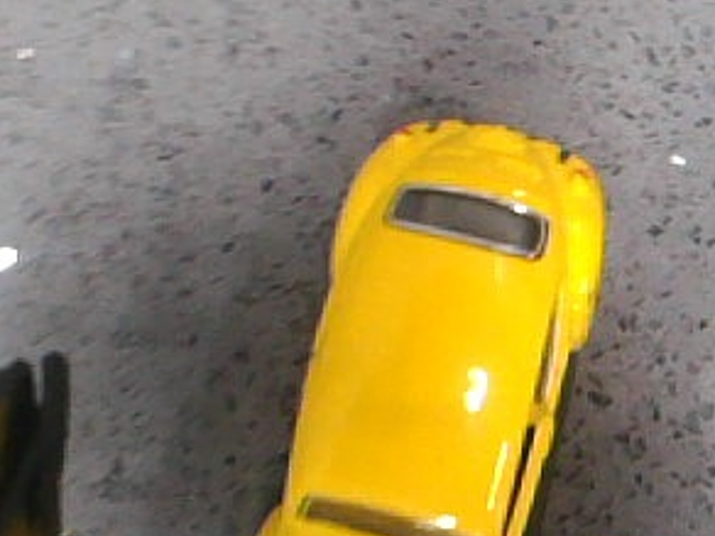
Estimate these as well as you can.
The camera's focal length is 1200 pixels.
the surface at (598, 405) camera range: 21.8cm
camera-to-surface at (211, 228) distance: 23.3cm
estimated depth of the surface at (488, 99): 22.7cm
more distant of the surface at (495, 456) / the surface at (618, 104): the surface at (618, 104)
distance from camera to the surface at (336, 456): 18.8cm
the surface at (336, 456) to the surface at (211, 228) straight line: 6.3cm
